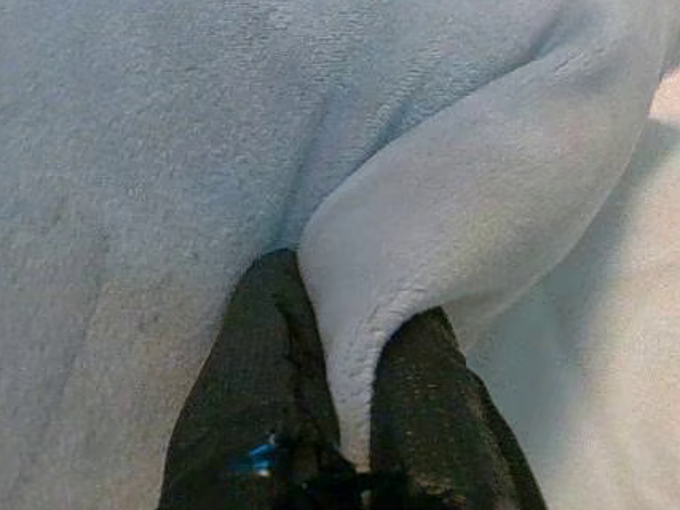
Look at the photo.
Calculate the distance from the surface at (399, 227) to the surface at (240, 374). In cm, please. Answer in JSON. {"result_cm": 3}
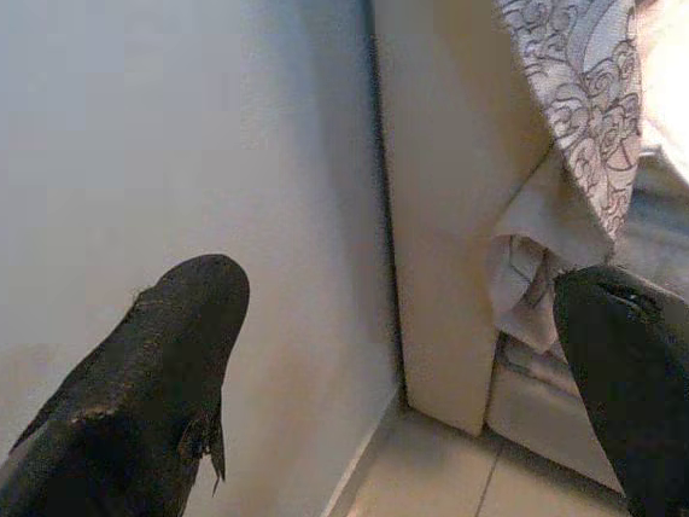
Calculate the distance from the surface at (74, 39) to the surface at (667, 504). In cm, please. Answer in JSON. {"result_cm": 25}
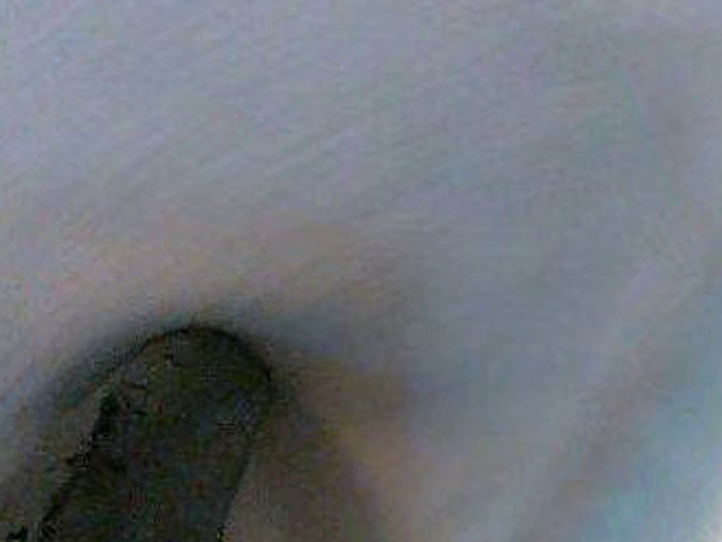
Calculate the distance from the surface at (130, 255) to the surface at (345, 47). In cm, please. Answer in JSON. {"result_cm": 3}
